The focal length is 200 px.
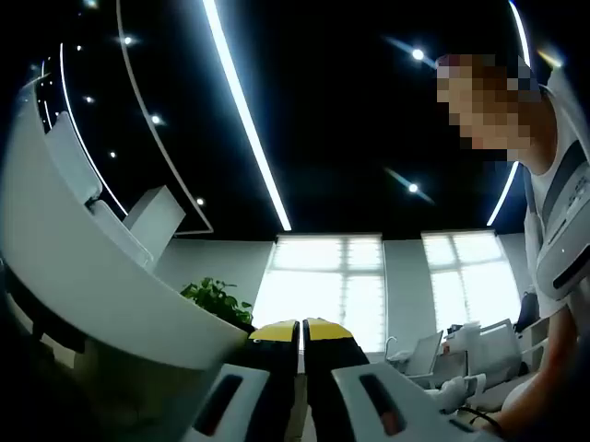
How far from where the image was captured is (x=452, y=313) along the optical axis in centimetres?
178.0

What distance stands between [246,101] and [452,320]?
354.9 cm

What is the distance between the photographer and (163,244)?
9.042ft

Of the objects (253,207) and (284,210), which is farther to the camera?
(253,207)

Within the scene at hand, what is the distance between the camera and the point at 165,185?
2861 mm

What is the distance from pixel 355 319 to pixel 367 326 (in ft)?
0.613

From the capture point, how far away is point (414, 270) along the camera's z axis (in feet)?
7.882

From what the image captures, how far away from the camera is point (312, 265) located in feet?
9.500

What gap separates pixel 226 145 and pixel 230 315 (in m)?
2.364

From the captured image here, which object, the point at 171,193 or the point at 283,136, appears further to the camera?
the point at 171,193

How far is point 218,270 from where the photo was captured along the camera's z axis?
3.117 meters

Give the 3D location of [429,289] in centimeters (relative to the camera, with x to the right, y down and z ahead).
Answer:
(175.7, 89.0, 213.2)

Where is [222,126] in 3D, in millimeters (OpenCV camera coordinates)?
(-1057, -1330, 2252)

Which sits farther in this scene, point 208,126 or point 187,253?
point 187,253

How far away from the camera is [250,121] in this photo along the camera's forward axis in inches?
70.27

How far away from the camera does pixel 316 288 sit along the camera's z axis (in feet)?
8.560

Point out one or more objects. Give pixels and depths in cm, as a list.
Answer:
- plant (217, 299): 84.7 cm

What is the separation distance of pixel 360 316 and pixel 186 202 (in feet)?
11.689
